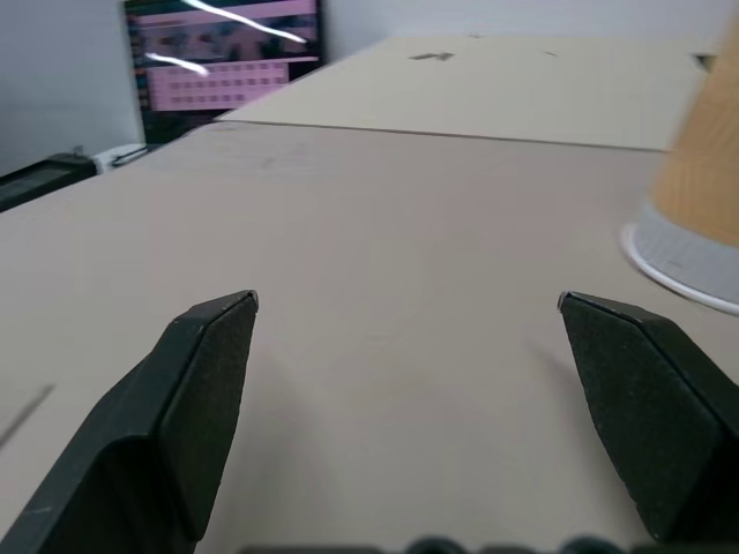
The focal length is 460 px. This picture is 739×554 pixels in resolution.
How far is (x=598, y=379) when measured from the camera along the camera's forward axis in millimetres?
88

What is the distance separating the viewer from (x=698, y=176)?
13.1cm

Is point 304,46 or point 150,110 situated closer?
point 304,46

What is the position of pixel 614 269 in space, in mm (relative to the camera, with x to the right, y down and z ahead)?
(85, -3, 157)

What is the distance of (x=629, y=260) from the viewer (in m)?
0.161

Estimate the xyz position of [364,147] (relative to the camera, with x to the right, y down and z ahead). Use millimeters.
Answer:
(-4, -80, 274)

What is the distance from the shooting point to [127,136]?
2.786 ft

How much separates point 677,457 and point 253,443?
0.268ft

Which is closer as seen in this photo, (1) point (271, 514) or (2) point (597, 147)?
(1) point (271, 514)

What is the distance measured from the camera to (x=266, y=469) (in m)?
0.098

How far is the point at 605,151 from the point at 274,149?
0.191 meters

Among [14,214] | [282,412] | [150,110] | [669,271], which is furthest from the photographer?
[150,110]

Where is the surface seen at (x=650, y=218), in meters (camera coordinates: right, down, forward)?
(0.094, -0.020, 0.151)

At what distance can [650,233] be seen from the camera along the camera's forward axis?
15.1cm

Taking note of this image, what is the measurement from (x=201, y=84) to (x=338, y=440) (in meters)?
0.765

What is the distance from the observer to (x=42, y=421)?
4.49 inches

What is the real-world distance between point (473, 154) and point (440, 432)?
184 mm

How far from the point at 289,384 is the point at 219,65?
724 mm

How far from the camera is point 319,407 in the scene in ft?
0.366

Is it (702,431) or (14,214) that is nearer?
(702,431)

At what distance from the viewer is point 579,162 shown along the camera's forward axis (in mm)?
231

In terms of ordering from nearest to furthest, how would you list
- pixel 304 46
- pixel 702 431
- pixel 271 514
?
pixel 702 431
pixel 271 514
pixel 304 46

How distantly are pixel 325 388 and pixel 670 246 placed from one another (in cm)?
11.8
